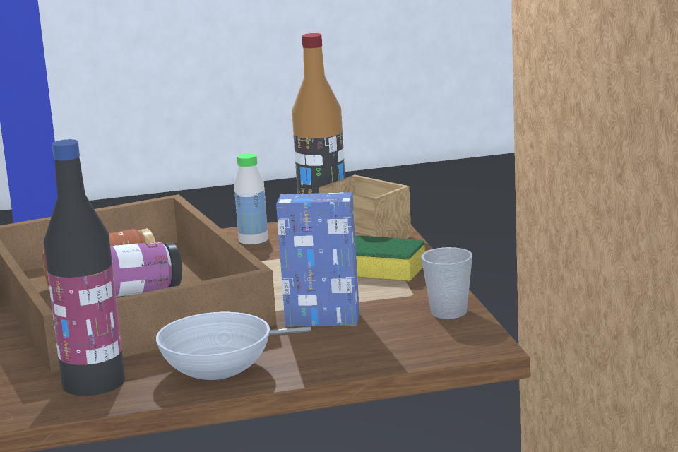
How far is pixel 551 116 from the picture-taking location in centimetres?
222.8

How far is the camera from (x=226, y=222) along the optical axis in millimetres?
4647

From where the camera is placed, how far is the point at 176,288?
187.7 cm

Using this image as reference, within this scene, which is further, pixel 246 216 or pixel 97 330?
pixel 246 216

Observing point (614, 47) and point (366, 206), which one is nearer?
point (614, 47)

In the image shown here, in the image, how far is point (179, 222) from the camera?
88.58 inches

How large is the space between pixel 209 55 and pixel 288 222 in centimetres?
307.8

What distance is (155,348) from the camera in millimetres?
1883

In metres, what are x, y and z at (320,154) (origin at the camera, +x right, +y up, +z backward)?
(-0.028, 0.109, -2.255)

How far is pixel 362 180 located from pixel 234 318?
49.1cm

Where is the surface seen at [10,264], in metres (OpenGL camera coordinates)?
(-0.444, -0.052, -2.003)

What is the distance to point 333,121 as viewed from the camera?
2.250 m

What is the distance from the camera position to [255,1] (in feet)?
15.975

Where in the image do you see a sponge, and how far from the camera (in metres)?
(388, 258), 2.064 metres

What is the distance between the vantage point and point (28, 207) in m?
4.646

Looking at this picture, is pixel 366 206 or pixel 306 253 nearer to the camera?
pixel 306 253

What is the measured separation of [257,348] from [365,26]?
3312mm

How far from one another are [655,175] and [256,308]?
537 millimetres
